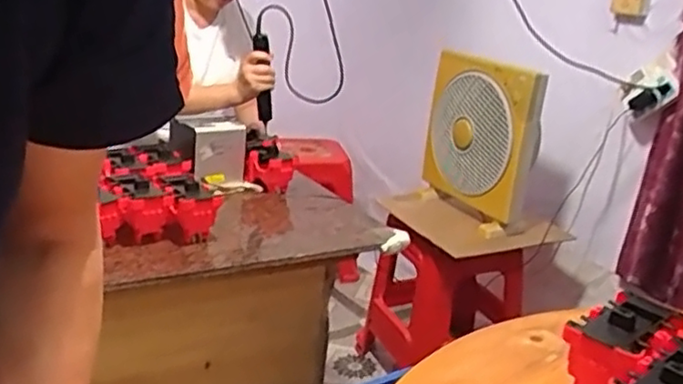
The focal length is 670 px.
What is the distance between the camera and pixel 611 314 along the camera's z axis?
69.7 cm

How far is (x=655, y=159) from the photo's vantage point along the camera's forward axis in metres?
1.66

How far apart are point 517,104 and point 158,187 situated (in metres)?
0.88

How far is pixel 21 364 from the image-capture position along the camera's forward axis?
1.236 feet

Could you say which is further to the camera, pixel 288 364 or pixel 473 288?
pixel 473 288

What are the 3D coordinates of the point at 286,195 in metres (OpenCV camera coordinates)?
(-0.122, 0.007, 1.489)

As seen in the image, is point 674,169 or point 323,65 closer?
point 323,65

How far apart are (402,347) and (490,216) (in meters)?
0.43

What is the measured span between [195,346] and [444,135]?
0.90 m

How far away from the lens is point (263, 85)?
4.960ft

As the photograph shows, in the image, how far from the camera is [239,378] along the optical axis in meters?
1.27

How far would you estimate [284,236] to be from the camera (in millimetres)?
1360

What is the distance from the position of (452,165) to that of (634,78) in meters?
0.50

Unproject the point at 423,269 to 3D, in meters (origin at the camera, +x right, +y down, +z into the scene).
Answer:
(0.212, 0.201, 1.726)

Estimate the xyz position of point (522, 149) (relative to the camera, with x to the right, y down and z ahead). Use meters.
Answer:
(0.435, -0.102, 1.614)

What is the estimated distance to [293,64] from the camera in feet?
4.85

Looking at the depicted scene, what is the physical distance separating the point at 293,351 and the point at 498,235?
65.1cm

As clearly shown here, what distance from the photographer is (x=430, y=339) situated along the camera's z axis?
5.613ft

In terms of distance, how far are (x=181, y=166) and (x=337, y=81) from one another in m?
0.36

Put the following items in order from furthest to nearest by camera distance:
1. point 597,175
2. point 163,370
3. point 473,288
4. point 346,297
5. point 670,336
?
point 346,297 → point 473,288 → point 597,175 → point 163,370 → point 670,336

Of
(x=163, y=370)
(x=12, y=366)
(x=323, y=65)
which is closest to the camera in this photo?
(x=12, y=366)

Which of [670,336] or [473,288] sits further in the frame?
[473,288]

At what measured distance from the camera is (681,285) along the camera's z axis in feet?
5.51
